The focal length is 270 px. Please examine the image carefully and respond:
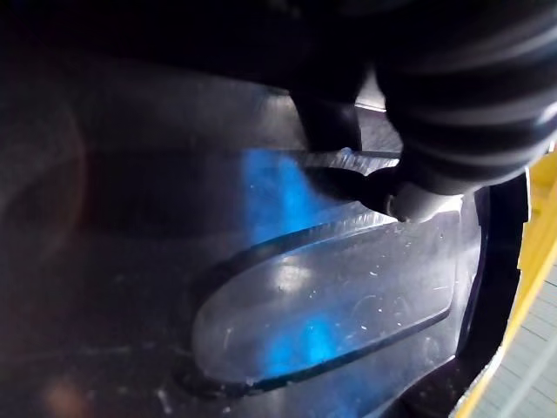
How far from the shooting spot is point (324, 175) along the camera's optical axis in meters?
0.112

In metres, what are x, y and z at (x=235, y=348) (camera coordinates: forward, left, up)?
(0.101, 0.018, -0.047)

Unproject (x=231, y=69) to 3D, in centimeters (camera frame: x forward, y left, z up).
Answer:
(8.1, 1.5, 4.6)

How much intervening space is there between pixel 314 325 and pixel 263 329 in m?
0.029

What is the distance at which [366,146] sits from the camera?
11.8 centimetres

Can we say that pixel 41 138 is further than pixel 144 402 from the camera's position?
No

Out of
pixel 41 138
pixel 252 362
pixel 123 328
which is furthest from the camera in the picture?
pixel 252 362

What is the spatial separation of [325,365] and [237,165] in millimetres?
104

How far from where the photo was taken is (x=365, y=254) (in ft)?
0.432

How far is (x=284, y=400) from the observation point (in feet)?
0.408

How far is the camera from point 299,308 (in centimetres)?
11.8

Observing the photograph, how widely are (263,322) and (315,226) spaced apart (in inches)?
1.72

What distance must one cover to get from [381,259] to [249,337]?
77 mm

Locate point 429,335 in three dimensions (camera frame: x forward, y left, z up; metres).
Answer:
(0.177, -0.095, -0.073)

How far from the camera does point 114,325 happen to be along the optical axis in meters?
0.078

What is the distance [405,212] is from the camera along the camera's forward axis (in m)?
0.095

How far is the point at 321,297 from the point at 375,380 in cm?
7.2

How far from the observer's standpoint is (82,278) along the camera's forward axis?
0.068 m

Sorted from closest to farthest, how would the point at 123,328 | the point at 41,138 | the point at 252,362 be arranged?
the point at 41,138, the point at 123,328, the point at 252,362

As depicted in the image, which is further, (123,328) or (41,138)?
(123,328)

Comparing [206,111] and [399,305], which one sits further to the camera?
[399,305]

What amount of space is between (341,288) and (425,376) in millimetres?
111

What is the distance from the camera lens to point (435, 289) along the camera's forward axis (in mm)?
172
